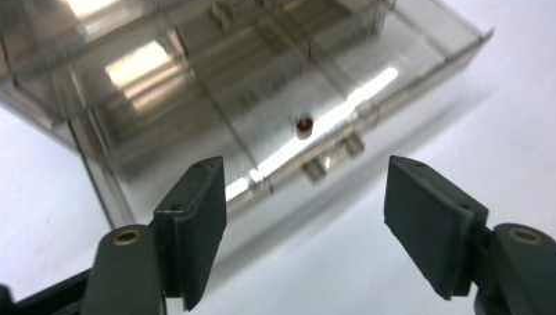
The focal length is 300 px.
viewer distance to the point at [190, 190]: 7.9 centimeters.
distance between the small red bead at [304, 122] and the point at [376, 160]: 5.7 centimeters.
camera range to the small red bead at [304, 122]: 22.0 centimeters.
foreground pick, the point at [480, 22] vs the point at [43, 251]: The point at [43, 251].
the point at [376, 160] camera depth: 20.5 centimeters.
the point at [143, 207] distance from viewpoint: 20.8 centimeters.
